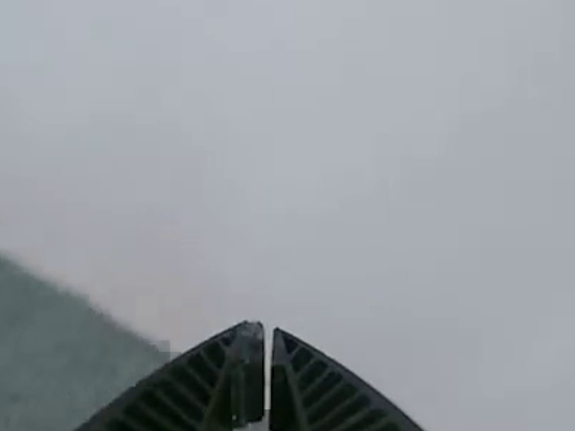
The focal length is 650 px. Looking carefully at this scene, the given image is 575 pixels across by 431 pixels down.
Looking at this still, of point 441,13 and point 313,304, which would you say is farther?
point 313,304

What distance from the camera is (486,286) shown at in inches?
21.34

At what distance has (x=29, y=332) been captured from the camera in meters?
0.537

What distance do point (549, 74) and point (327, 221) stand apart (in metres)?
0.211

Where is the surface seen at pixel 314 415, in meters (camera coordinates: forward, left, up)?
(0.104, -0.004, -0.032)

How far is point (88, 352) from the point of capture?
56.3 centimetres

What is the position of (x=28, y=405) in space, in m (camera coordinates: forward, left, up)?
(0.489, 0.192, -0.141)

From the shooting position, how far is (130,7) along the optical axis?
0.524 m

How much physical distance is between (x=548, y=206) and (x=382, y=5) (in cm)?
20.4

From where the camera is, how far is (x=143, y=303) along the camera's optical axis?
63.1cm

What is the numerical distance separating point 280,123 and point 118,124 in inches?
5.57

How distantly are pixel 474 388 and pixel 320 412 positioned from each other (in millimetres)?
511

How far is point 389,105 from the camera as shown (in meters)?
0.518

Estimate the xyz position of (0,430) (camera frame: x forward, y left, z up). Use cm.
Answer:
(46.2, 20.0, -15.0)

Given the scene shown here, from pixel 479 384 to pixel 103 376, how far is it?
1.075ft

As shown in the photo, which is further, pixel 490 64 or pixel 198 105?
pixel 198 105

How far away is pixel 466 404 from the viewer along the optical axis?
580 mm

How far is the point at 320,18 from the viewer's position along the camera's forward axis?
507mm

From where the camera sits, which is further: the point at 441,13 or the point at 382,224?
the point at 382,224

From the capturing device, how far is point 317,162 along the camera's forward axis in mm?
548

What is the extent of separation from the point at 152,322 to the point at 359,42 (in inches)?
12.96
